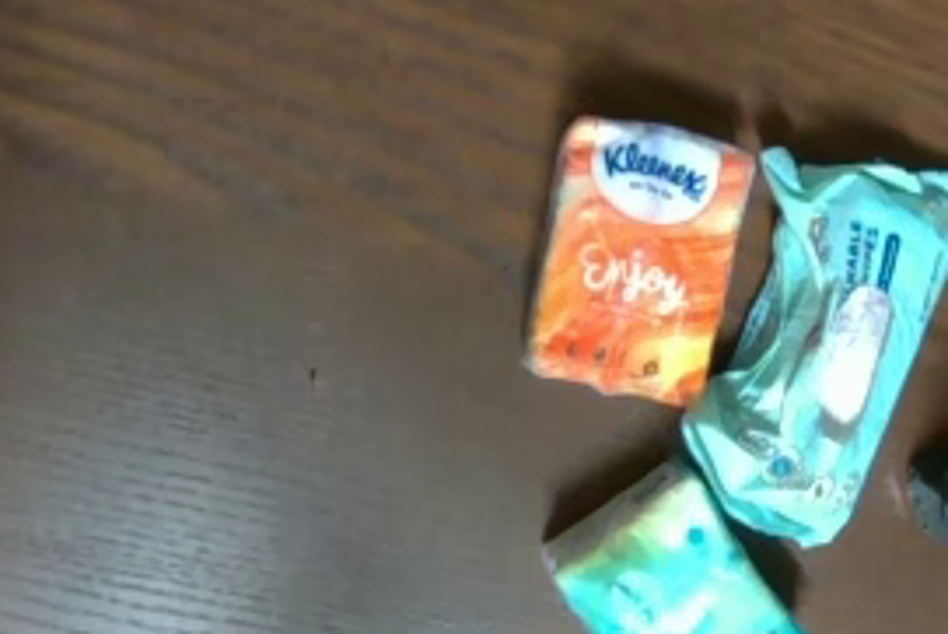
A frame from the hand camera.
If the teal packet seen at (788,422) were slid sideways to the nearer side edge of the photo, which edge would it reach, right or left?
Right

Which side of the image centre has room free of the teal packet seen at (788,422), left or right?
Left

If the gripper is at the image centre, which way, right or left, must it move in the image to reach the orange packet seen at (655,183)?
Right

